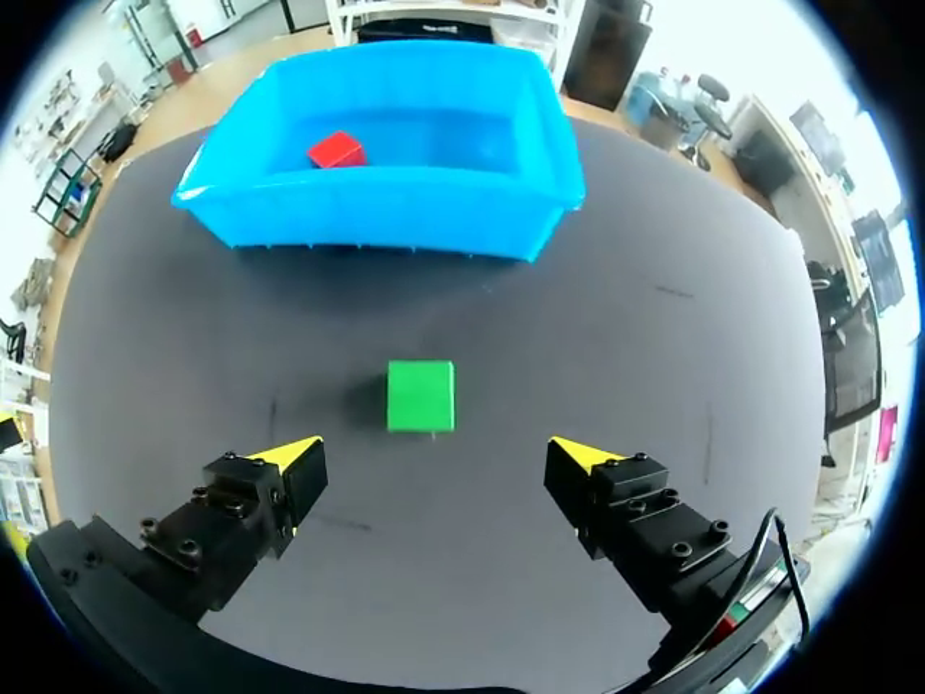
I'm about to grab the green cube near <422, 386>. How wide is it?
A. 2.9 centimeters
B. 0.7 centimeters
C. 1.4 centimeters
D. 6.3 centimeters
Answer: A
